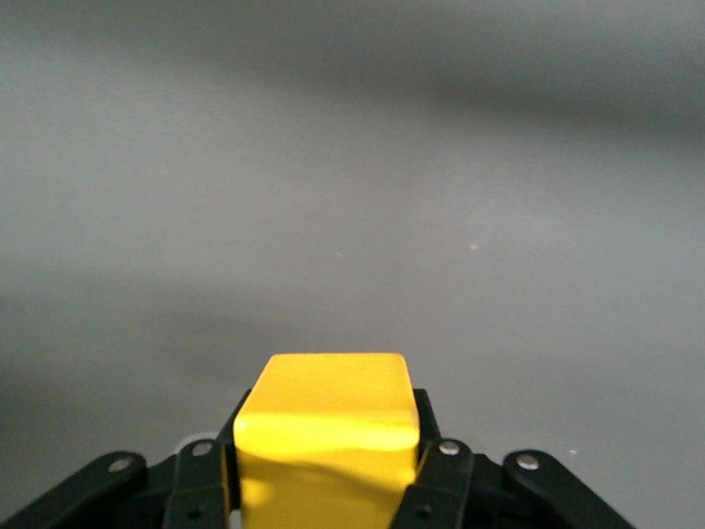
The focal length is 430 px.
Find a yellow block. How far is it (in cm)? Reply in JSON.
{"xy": [326, 424], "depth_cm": 11.8}
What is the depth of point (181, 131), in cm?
39.5
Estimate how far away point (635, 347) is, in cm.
41.7
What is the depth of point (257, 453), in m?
0.118
